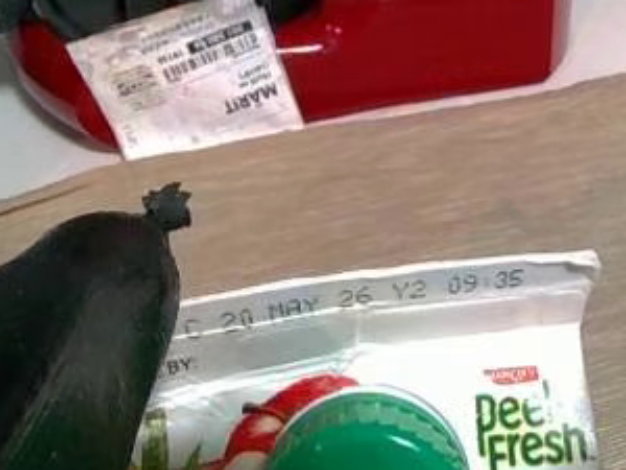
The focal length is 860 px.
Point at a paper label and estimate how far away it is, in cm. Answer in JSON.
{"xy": [188, 76], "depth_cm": 33.9}
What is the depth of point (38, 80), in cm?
35.9
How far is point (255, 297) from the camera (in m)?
0.121
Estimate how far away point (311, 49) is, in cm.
35.5
